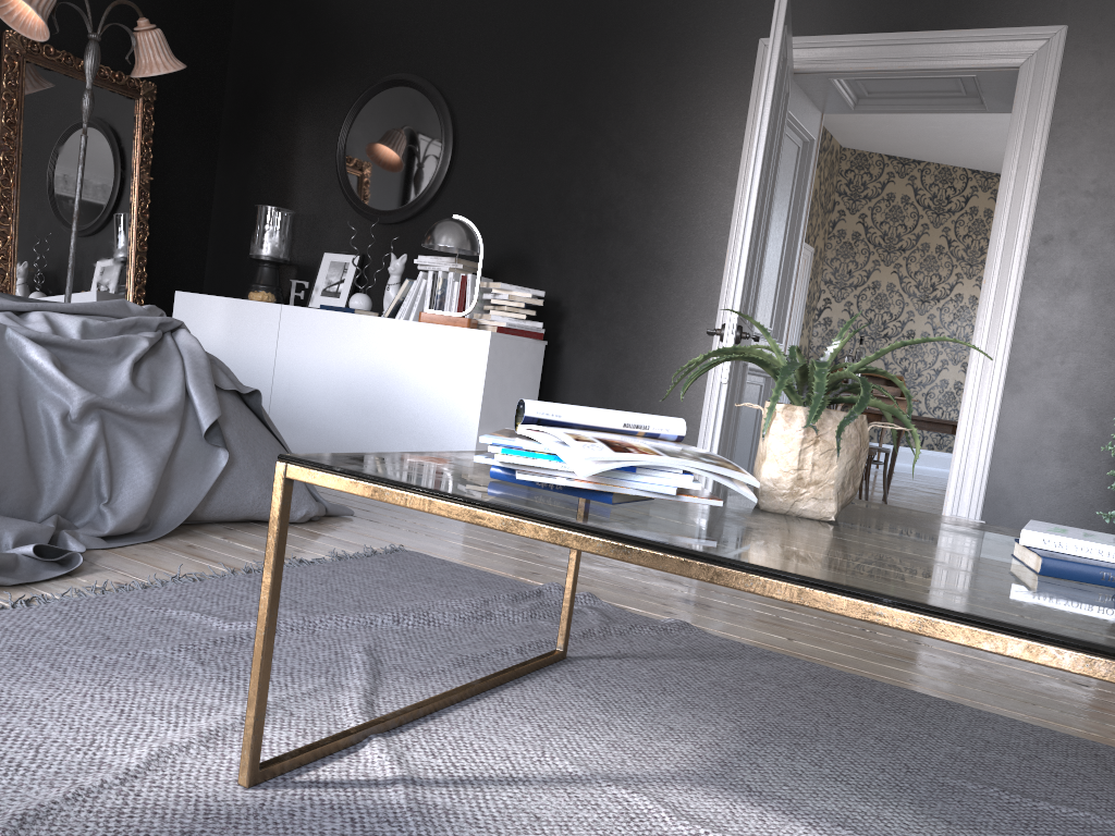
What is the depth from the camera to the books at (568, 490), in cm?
162.2
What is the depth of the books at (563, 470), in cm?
160.5
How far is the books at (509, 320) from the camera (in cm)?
531.1
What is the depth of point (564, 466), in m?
1.607
